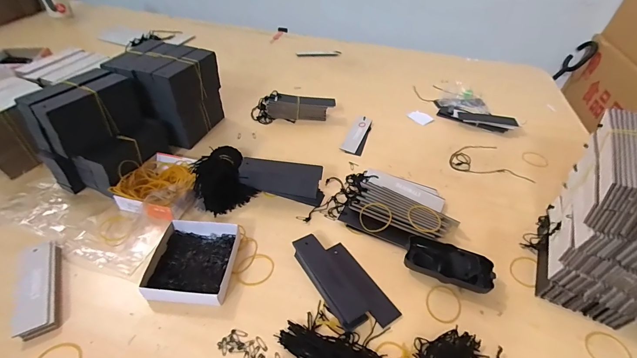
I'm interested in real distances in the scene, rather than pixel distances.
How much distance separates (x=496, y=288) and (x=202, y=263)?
389 mm

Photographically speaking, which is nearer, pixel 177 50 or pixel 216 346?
pixel 216 346

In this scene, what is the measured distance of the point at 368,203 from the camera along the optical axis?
0.481 metres

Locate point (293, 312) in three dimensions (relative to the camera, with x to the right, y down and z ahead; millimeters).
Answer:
(-31, 161, 381)

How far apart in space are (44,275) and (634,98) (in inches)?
56.78

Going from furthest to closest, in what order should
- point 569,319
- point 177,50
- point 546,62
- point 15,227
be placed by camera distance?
point 546,62, point 177,50, point 15,227, point 569,319

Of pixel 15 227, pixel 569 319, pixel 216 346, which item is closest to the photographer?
pixel 216 346

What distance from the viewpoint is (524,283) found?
16.68 inches

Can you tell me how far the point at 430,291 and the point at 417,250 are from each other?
0.057 meters

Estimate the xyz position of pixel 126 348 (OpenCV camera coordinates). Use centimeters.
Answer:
(-21.2, 18.7, 34.8)

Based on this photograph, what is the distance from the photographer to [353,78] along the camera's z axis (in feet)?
2.740

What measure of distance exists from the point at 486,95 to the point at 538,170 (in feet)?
0.969

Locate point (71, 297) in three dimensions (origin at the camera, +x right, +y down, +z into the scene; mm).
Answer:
(-303, 146, 387)

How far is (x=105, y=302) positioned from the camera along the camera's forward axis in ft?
1.257

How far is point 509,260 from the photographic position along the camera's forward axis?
44.9 centimetres

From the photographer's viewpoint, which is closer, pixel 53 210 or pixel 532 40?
pixel 53 210

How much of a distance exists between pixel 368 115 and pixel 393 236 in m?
0.346

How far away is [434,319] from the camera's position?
0.383 meters

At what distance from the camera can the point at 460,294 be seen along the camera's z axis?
408 millimetres

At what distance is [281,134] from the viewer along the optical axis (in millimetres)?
658

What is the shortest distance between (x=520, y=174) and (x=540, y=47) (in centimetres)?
102.0

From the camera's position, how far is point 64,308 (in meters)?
0.371
